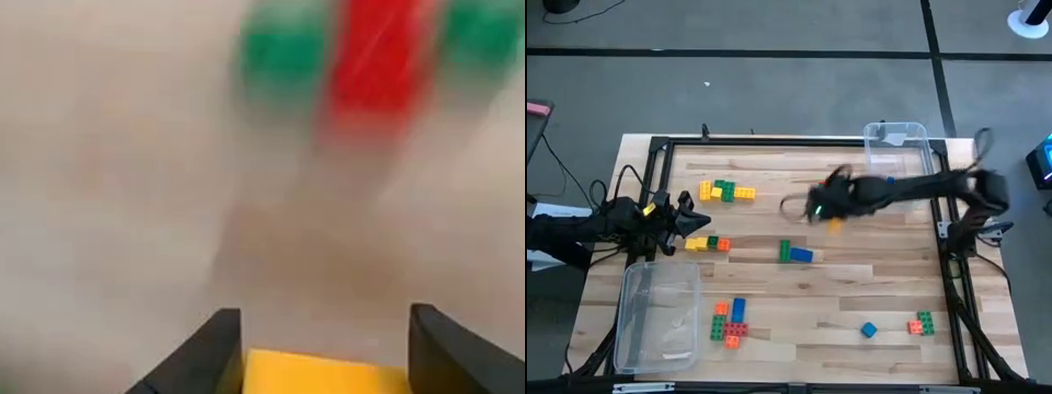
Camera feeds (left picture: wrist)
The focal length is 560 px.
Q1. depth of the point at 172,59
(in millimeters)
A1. Around 236 mm.

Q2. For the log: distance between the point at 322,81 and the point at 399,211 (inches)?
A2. roughly 2.3 in

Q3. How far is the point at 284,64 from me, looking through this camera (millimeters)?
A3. Roughly 209 mm from the viewpoint.

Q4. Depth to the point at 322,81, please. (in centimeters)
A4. Approximately 20.6 cm.

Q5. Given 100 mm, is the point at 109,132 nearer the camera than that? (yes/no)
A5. No

